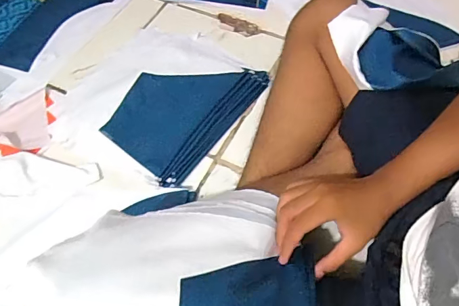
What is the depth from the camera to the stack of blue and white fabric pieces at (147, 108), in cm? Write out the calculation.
Edges: (54, 97), (200, 179)
Physical span across the line of sight: about 30.9 cm
Apparent span = sqrt((200 - 54)^2 + (179 - 97)^2) = 167 px
Focal length: about 400 px
Depth = focal length * physical span / apparent span = 400 * 30.9 / 167 = 74.0 cm
